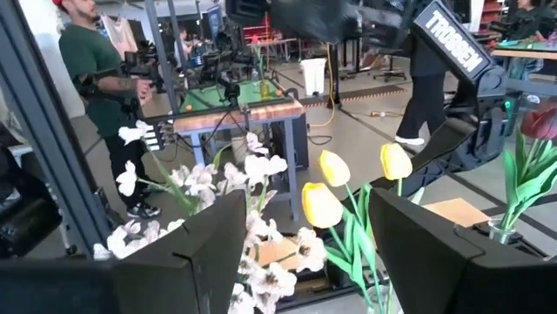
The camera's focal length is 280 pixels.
Without any mirroring error, which side of the gripper does the leaf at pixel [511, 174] show up on in the camera image, left or right?
right
For someone standing across from the camera and looking straight back at it, is the leaf to the right or left of the bloom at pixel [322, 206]?
left
